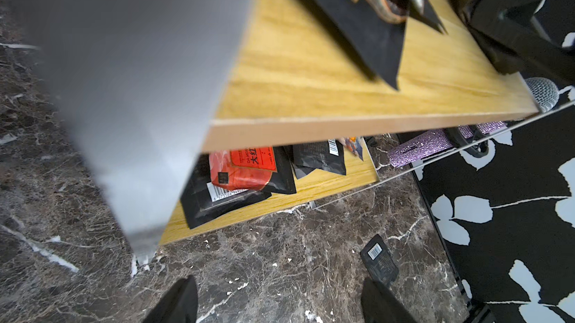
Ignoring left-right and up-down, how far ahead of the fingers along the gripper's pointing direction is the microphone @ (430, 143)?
The microphone @ (430, 143): 310 millimeters.

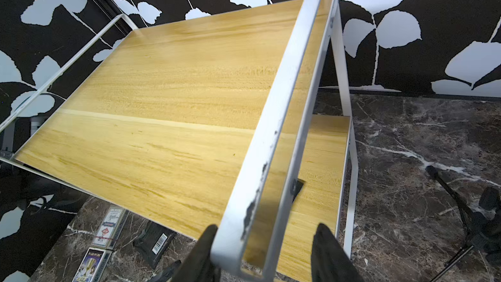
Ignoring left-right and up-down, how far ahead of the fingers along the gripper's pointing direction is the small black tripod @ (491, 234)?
The small black tripod @ (491, 234): 99 millimeters.

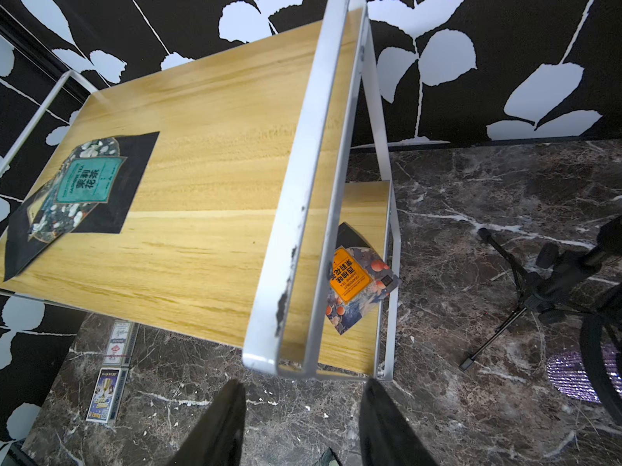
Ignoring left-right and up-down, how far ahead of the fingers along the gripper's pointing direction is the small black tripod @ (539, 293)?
The small black tripod @ (539, 293): 167 millimeters.

